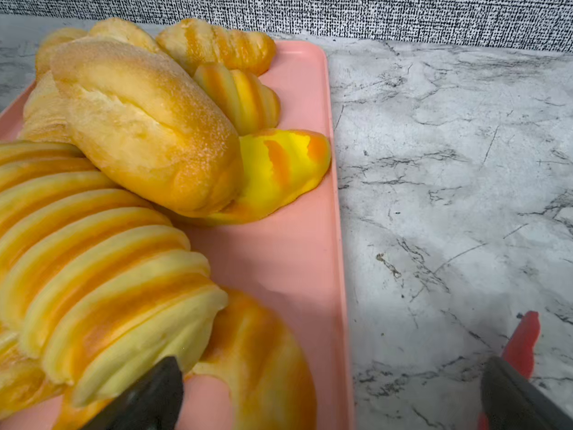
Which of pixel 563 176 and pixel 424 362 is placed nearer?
pixel 424 362

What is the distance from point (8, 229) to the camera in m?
0.137

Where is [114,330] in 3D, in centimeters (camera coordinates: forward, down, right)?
(11.4, 3.5, -5.6)

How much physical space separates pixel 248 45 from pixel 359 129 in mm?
129

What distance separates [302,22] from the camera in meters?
0.370

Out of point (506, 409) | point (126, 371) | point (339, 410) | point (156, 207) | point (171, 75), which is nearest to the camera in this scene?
point (506, 409)

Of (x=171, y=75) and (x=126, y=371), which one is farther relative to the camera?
(x=171, y=75)

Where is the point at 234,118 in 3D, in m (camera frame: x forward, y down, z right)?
(0.231, -0.067, -0.036)

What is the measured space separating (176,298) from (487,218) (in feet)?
0.639

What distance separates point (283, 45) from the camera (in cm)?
32.4

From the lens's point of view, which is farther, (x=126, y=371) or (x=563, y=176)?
(x=563, y=176)

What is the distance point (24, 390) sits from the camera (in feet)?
0.498

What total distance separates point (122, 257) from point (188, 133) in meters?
0.058

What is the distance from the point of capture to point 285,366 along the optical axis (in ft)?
0.448

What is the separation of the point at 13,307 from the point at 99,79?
107 millimetres

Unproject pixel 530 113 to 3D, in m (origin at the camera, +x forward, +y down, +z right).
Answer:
(0.250, -0.089, 0.227)

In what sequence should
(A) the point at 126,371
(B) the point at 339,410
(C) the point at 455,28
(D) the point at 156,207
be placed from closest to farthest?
(A) the point at 126,371, (B) the point at 339,410, (D) the point at 156,207, (C) the point at 455,28

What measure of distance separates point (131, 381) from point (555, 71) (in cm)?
42.8

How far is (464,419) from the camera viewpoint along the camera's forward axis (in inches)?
5.43

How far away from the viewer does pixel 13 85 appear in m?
0.342

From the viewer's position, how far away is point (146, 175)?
0.152 metres

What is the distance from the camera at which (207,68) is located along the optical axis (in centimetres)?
23.7

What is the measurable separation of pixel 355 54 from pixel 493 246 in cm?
24.0
